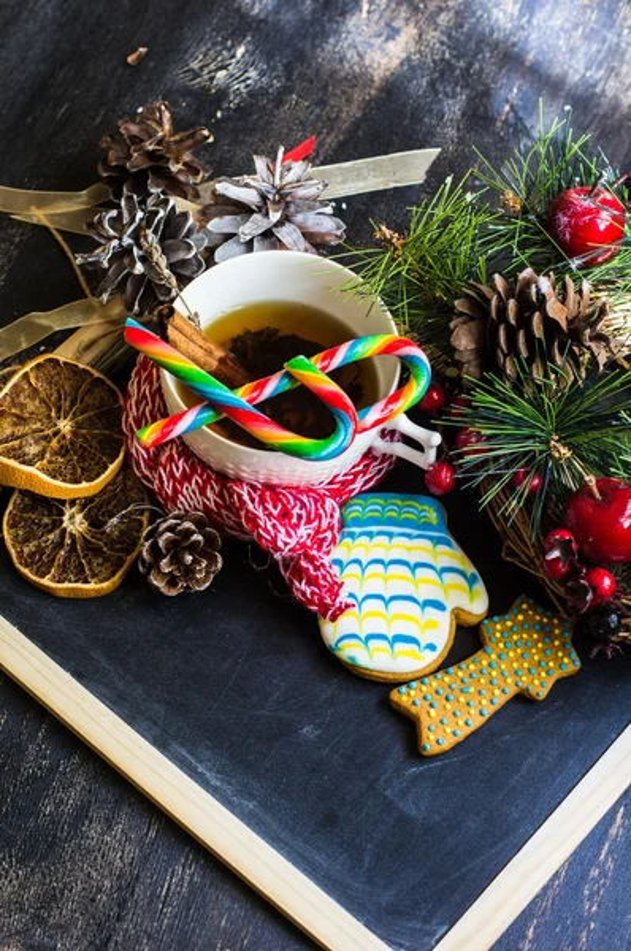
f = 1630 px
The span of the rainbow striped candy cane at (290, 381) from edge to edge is 37 millimetres.
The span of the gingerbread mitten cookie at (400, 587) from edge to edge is 57 millimetres.
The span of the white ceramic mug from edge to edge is 96 millimetres.
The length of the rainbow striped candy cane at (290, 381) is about 110 millimetres.
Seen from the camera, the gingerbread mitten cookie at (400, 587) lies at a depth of 653 millimetres.
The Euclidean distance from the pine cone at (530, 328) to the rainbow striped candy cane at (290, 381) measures 91 millimetres.
